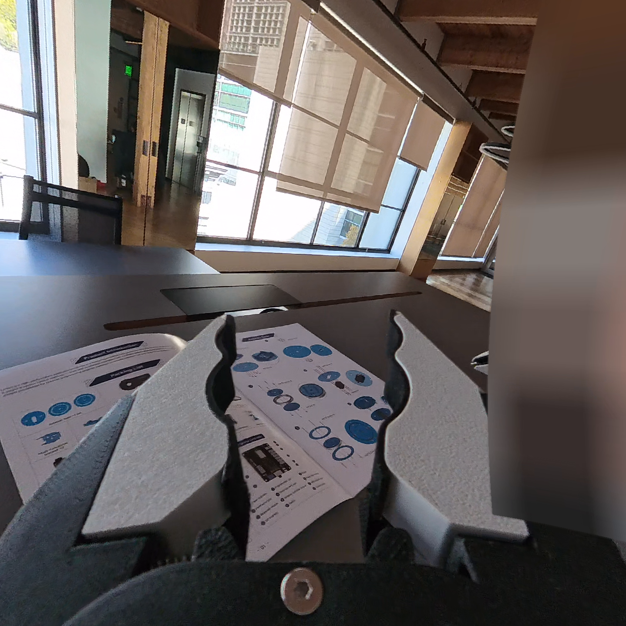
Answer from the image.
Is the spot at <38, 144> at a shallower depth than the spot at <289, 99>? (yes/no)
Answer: Yes.
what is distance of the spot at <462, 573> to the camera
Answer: 0.2 feet.
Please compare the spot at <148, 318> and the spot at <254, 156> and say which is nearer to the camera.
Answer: The spot at <148, 318>.
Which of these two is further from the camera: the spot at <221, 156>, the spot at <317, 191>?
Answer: The spot at <317, 191>.
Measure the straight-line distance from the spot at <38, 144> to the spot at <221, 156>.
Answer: 5.3 feet.
